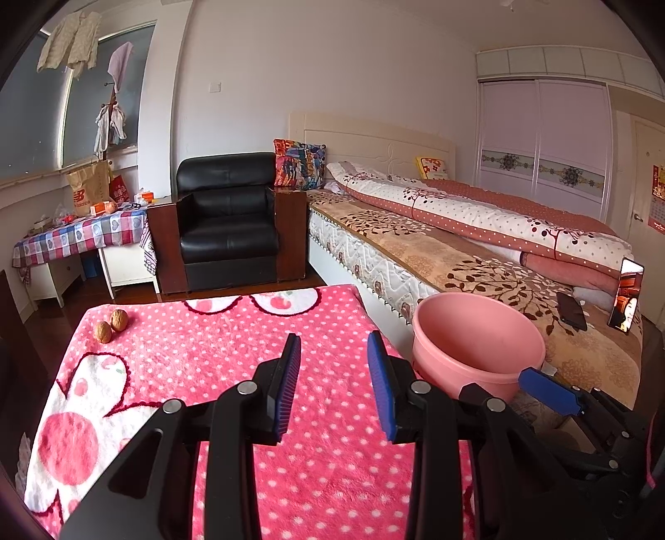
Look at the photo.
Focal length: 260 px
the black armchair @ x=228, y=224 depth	1407 mm.
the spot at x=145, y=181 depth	1467 mm.
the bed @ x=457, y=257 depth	655 mm.
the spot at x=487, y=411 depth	62 mm.
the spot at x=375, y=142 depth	2011 mm.
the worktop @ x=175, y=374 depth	263 mm.
